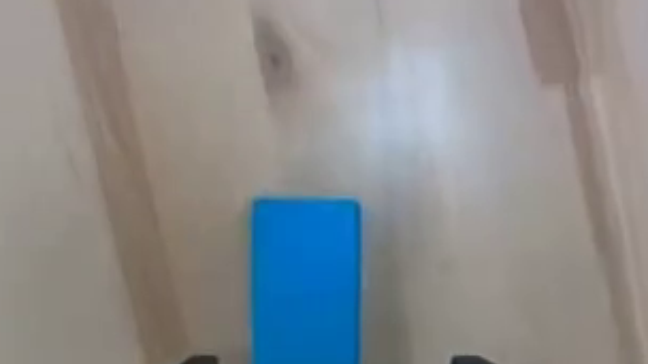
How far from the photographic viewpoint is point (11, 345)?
16.3 cm

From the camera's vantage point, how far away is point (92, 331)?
0.540ft

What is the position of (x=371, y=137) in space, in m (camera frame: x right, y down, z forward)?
(0.011, -0.010, 0.171)

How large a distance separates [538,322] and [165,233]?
96 mm

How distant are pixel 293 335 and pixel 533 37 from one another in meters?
0.093

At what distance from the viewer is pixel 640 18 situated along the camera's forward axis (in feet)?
0.583

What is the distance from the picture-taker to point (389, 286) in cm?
17.2

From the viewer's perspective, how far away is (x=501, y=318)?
0.175m

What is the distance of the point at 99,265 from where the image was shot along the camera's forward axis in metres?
0.165

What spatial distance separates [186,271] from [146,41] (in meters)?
0.056

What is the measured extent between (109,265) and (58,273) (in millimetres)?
13

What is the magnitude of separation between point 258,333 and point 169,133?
2.11 inches

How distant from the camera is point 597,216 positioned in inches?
6.97

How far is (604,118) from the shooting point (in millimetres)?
177

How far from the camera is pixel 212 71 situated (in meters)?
0.168

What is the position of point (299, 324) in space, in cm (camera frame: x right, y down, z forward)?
(-0.6, 3.1, 14.9)

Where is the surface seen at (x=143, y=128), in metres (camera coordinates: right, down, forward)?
(-0.044, -0.013, 0.166)

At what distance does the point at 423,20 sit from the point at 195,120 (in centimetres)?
6.0
